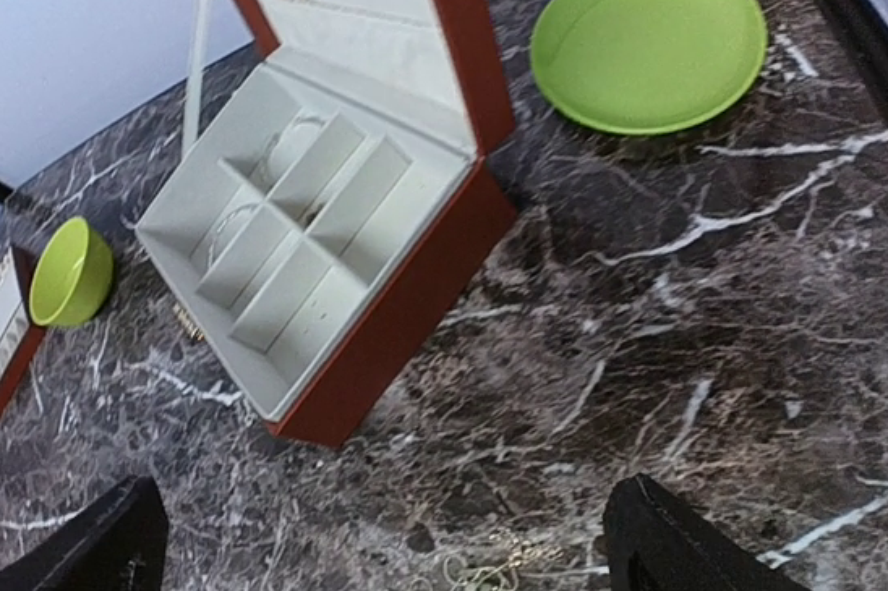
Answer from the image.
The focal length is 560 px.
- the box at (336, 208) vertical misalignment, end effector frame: Down: 4.7 cm
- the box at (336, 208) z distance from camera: 34.2 cm
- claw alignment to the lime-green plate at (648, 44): Right: 16.3 cm, up: 6.1 cm
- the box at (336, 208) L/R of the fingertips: Left
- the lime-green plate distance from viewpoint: 30.5 cm
